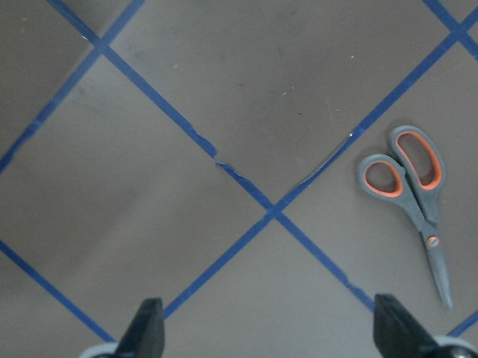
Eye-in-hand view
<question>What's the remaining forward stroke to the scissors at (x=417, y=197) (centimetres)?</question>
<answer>18.6 cm.</answer>
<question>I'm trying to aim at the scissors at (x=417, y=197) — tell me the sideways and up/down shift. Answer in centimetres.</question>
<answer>Right 16.0 cm, up 2.2 cm.</answer>
